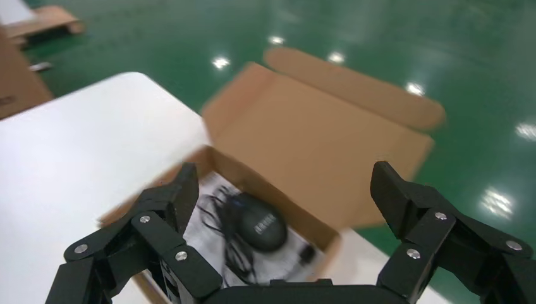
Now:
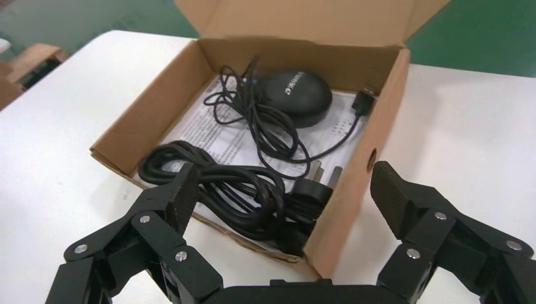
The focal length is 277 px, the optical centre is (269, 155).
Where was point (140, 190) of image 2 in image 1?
hidden
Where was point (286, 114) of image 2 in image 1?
[249, 244]
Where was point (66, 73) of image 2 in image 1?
[87, 102]
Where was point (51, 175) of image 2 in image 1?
[48, 207]
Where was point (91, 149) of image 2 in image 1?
[98, 220]
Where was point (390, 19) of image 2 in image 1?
[339, 207]
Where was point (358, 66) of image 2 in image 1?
[311, 225]
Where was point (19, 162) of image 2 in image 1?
[22, 181]
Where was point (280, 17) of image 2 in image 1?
[272, 162]
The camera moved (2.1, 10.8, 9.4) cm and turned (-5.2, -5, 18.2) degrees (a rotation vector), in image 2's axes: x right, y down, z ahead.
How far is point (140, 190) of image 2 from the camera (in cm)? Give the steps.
In image 1: hidden, so can't triangulate
Estimated depth ~ 28.5 cm
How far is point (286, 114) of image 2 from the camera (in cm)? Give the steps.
In image 1: (249, 244)
Lens distortion: small
With the camera's turn undone = (249, 244) rotated by (5.2, 5, -18.2) degrees = (297, 215)
Shift in y = 215 - 114 = 101 px
Pixels from centre = 215 - 155 = 60 px
Depth = (focal length * move down - pixels from centre * move ahead) / shift = (277 * 10.8 - 60 * 9.4) / 101 = (2991.6 - 564) / 101 = 2427.6 / 101 = 24.0 cm
